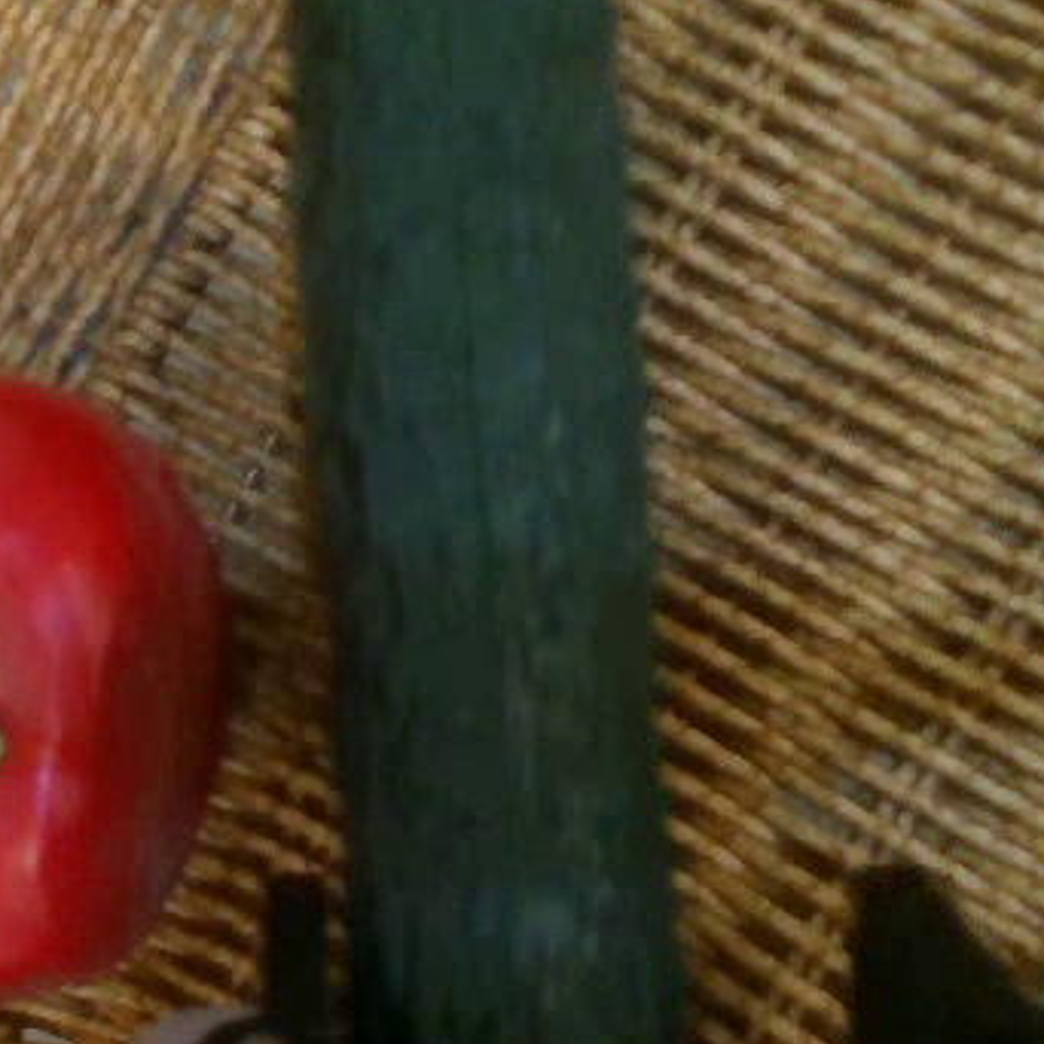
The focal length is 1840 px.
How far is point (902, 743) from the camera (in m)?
0.221
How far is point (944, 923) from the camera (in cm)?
16.4
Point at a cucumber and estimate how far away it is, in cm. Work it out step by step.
Location: (462, 187)
Edges: (330, 588), (653, 566)
Size in pixels = sqrt((653 - 330)^2 + (588 - 566)^2) = 324 px
Actual size: about 3.3 cm
Depth = focal length * actual size / size in pixels = 1840 * 3.3 / 324 = 18.7 cm
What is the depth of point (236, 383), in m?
0.249
